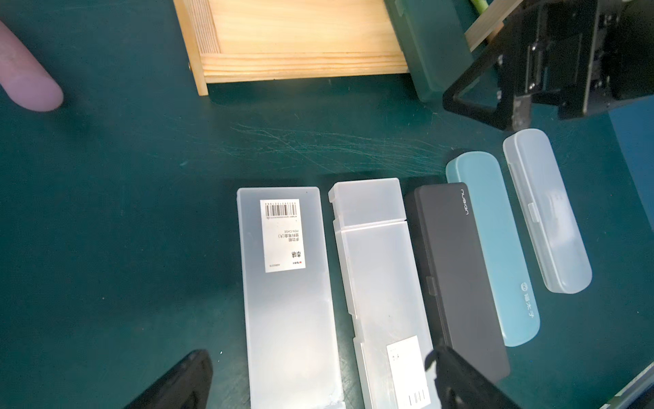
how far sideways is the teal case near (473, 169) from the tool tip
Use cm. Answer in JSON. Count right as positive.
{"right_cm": 18.0}

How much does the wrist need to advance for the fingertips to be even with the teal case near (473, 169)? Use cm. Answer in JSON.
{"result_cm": 20.5}

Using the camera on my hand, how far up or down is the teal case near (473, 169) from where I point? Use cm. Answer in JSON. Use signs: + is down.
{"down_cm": -1.0}

